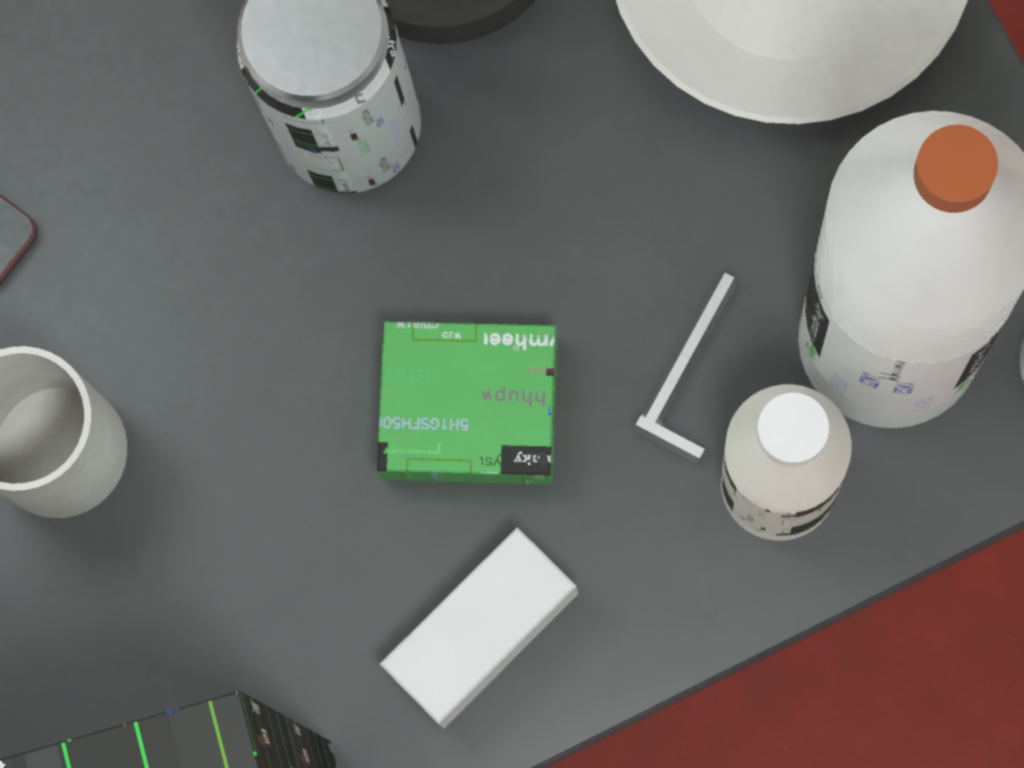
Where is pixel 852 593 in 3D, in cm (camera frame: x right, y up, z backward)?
(16.2, -9.9, -130.3)

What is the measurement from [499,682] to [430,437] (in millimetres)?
121

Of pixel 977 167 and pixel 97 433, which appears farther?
pixel 97 433

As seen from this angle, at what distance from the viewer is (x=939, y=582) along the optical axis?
2202mm

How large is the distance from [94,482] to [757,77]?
1.236ft

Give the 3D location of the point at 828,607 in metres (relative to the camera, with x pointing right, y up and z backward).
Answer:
(0.150, -0.106, -1.302)

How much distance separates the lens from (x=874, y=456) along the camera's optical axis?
131.5 cm

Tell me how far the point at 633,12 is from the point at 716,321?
157mm

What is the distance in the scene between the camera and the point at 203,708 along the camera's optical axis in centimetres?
102.2

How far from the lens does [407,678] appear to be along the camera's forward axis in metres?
1.271

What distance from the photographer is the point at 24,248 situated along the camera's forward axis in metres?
1.350

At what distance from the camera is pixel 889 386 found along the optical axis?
122.0 centimetres

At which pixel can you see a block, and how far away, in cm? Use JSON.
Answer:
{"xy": [480, 627], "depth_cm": 127.4}

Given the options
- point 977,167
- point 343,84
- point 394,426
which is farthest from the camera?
point 394,426

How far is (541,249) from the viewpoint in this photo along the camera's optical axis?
1.343 meters

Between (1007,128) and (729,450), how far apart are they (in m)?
0.251

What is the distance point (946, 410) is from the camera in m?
1.317

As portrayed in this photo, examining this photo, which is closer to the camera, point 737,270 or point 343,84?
point 343,84
